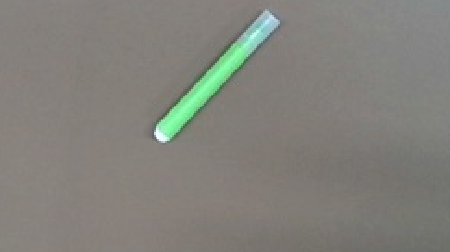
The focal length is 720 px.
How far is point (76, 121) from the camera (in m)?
0.583
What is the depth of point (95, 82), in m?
0.576
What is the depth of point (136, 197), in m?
0.593
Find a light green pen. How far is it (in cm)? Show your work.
Location: (230, 60)
Endpoints: (157, 139), (274, 15)
Span in the image = sqrt((274 - 157)^2 + (139 - 15)^2) = 170 px
True span: about 13.4 cm
Distance = focal length * true span / span in the image = 720 * 13.4 / 170 = 56.8 cm
